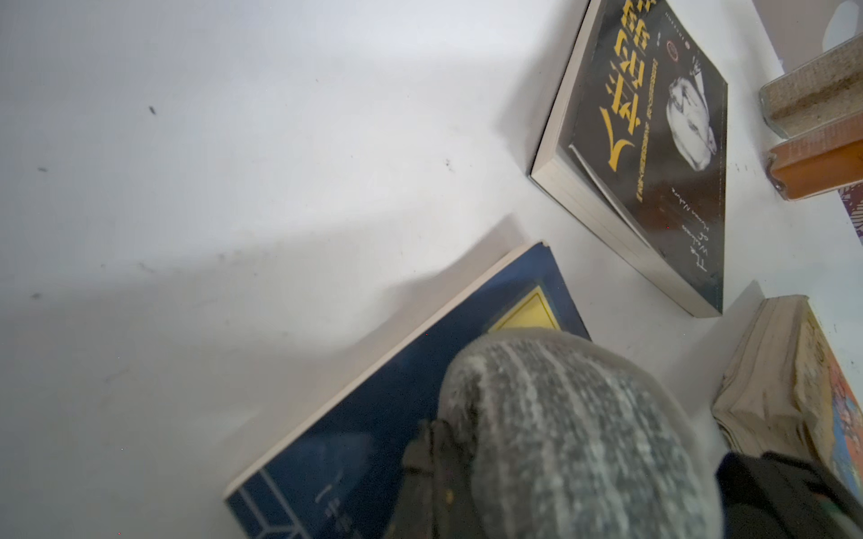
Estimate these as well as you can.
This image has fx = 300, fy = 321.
Which way is the grey cloth at (616, 427) from the fingertips, left or right, and how far, in centimetres? 4.4 cm to the right
Gripper-to-blue book at (319, 489) alignment offset, please. [centimetres] 3.1 cm to the left, then 0.3 cm down
What's the z-distance of the grey cloth at (616, 427) from the camera, in centimetres? 7.1 cm
In its own camera frame, must the tool tip rise or drop to point straight at the grey cloth at (616, 427)? up
